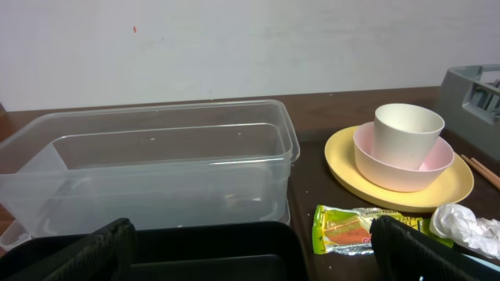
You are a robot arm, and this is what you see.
Drag the snack wrapper horizontally toward the nearest side edge of the frame. Which of its sides is at the front, left or right?

right

Would shifting the snack wrapper to the left, in the camera's view, reduce its clearance from the tissue?

no

Which side border of the image, left or right, has less space between it and the tissue?

right

